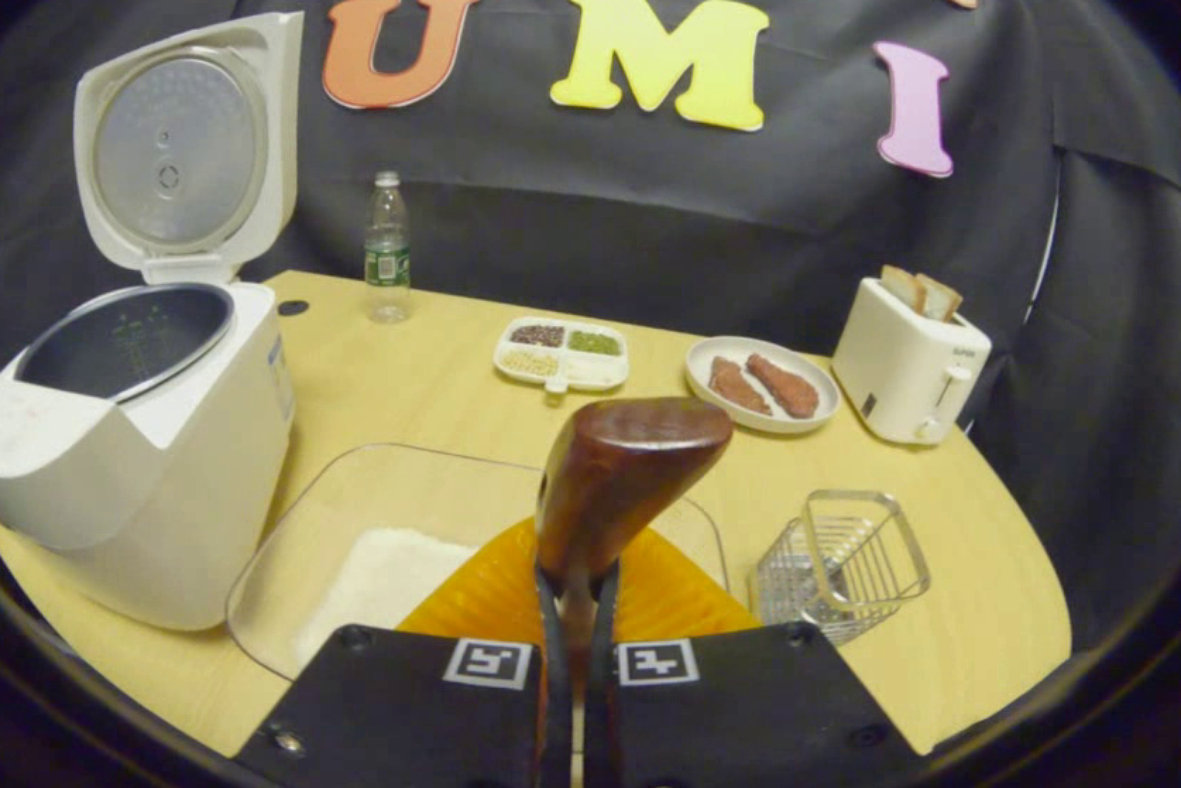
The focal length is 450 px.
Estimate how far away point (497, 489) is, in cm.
34.8
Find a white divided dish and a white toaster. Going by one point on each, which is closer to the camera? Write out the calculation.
White divided dish: pixel (562, 355), depth ≈ 56.0 cm
White toaster: pixel (910, 362), depth ≈ 39.7 cm
Compare the depths: 39.7 < 56.0
Answer: white toaster
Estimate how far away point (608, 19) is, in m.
0.599
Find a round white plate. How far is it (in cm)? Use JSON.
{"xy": [762, 384], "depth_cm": 53.8}
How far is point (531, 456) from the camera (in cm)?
39.2
